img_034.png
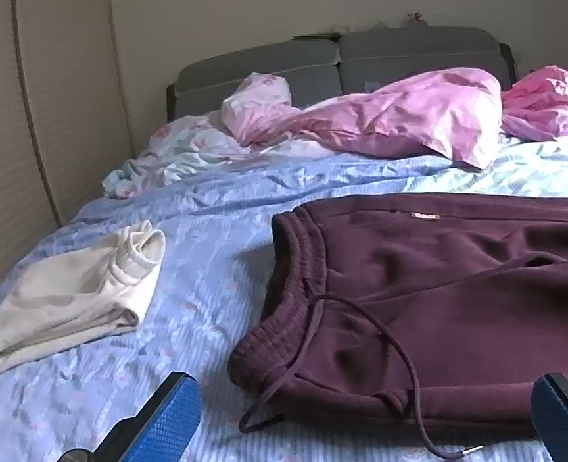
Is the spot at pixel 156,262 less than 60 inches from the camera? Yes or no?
Yes
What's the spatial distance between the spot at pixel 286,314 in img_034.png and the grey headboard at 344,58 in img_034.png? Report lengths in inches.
Around 73.8 inches, point to point.
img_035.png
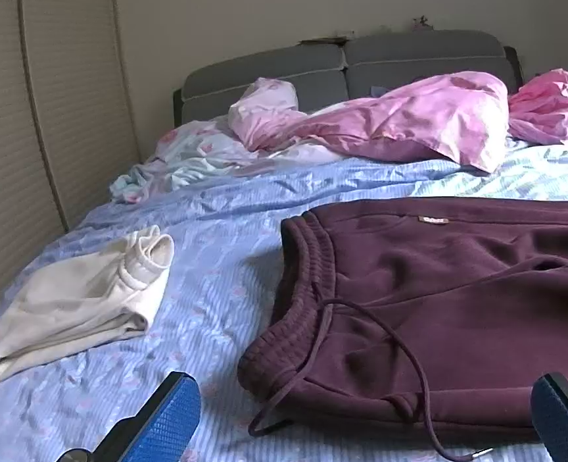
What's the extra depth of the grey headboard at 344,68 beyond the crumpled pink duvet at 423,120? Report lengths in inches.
The grey headboard at 344,68 sits 44.8 inches further back.
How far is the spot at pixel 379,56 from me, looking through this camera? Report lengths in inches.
76.2 inches.
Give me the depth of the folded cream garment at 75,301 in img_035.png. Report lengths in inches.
Approximately 20.7 inches.
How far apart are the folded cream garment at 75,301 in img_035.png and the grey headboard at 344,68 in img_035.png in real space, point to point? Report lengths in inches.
~71.7 inches
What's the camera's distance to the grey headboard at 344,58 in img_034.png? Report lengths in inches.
Maybe 77.0 inches.
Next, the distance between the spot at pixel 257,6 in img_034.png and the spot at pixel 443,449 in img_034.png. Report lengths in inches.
Straight line: 92.2 inches.
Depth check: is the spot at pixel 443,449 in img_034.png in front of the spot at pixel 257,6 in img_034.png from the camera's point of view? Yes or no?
Yes
